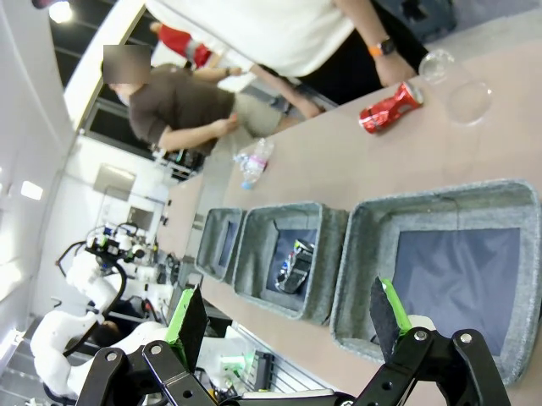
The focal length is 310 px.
Operator: please estimate depth for point column 91, row 97
Robot: 17.3 ft.
Operator: how far away is point column 91, row 162 from point column 91, row 97
Robot: 4.4 ft.
Operator: What is the distance between the camera and point column 500, row 101?
Robot: 1.2 ft.
Operator: Give me the range from the camera to point column 282, row 58.
Robot: 2.4 ft.
Operator: Do you think point column 177, row 194 or point column 155, row 304 is closer to the camera?
Robot: Point column 155, row 304.
Operator: Give me the direct distance from point column 155, row 304 to point column 282, row 58.
Robot: 5.7 ft.
Operator: the depth at point column 91, row 162?
Robot: 17.6 ft.
Operator: Guess how far point column 286, row 27 is from the lens.
Robot: 2.1 ft.
